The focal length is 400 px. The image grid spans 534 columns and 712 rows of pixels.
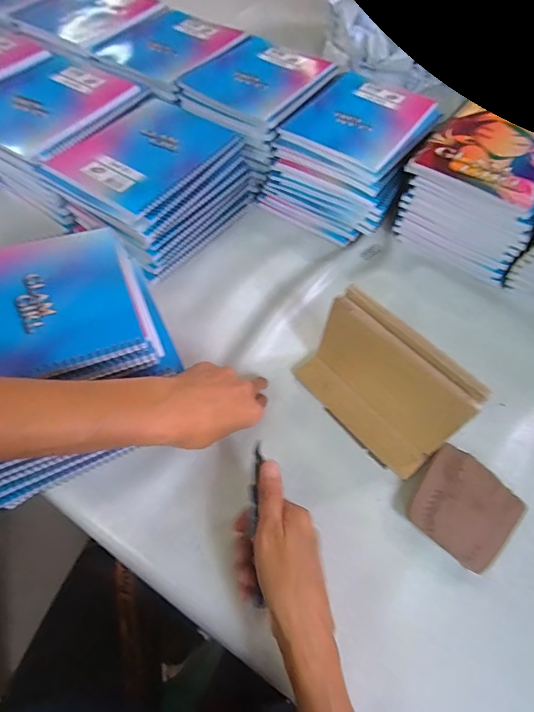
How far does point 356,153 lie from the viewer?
513 mm

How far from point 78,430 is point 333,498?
250 mm

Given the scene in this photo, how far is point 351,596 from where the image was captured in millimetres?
352

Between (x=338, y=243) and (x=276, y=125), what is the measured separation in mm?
177

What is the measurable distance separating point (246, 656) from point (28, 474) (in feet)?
0.780

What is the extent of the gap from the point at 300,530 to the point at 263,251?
37.7 centimetres

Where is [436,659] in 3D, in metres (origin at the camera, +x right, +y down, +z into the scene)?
(0.137, 0.246, 0.320)

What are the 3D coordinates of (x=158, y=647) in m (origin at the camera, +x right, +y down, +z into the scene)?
(-0.133, 0.358, 0.485)

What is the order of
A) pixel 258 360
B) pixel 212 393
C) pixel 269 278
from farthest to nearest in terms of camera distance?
pixel 269 278, pixel 258 360, pixel 212 393

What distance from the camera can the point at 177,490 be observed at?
375mm

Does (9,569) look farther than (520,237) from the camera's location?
Yes

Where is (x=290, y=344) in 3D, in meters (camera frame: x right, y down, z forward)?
(0.028, -0.014, 0.477)

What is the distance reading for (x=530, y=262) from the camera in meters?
0.495

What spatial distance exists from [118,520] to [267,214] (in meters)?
0.450

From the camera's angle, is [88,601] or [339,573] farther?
[88,601]

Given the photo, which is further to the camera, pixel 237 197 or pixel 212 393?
pixel 237 197

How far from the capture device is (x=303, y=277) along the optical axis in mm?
530

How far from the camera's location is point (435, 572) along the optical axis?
1.161ft

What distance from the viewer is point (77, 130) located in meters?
0.504

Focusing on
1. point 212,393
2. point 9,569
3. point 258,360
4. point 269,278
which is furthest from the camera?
point 9,569

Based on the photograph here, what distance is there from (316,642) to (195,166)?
494 millimetres

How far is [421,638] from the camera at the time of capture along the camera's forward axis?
0.327 m

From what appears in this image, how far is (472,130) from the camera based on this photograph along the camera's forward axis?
1.735 ft
